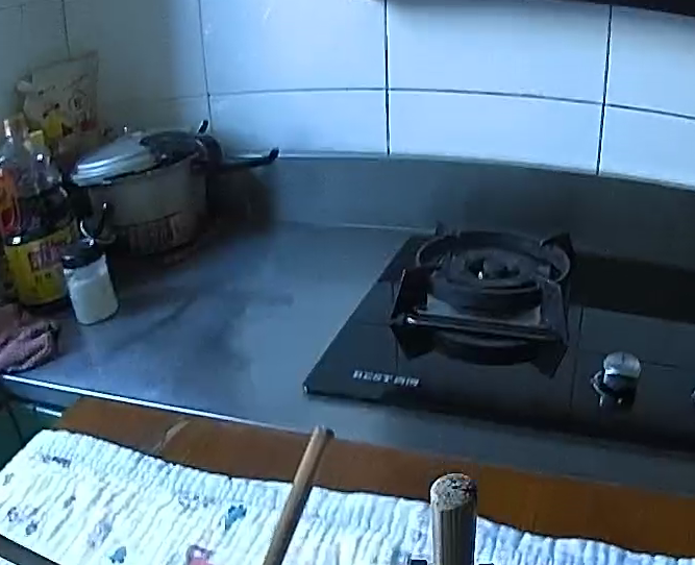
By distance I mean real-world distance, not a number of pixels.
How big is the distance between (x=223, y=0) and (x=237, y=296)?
52.4 cm

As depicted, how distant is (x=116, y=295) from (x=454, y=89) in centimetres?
57.6

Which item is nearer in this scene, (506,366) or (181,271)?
(506,366)

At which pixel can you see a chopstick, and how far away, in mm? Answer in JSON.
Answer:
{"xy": [278, 545], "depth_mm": 230}

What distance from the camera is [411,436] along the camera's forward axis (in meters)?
0.583

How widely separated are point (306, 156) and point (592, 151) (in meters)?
0.452

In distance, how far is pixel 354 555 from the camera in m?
0.435

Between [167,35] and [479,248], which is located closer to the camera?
[479,248]

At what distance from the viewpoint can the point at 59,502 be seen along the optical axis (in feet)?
1.689

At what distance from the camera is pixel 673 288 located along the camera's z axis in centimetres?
81.4

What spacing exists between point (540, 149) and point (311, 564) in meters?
0.720

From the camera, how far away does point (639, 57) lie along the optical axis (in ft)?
2.678

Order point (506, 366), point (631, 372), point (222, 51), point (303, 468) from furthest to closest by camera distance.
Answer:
point (222, 51)
point (506, 366)
point (631, 372)
point (303, 468)

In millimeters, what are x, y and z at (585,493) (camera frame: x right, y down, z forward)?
(194, 170, 479)

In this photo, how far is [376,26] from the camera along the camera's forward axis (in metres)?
0.945

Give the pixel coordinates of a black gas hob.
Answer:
(633, 350)

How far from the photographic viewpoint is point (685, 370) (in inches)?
25.18

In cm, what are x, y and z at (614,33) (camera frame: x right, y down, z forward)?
(35.8, -37.3, 81.6)

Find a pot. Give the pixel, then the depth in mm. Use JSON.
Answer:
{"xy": [132, 203], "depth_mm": 972}

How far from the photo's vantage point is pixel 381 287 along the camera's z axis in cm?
85.0
